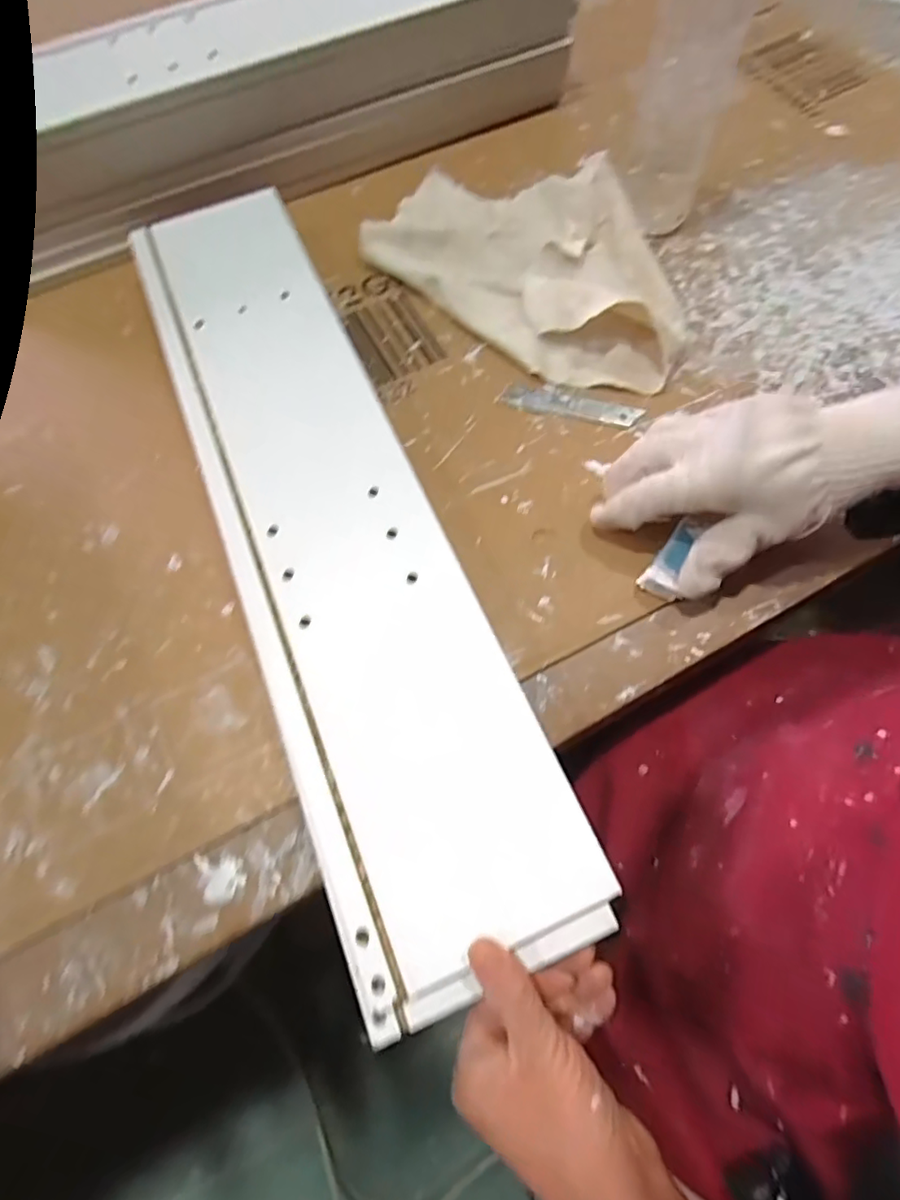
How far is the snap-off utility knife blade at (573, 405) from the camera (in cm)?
41.9
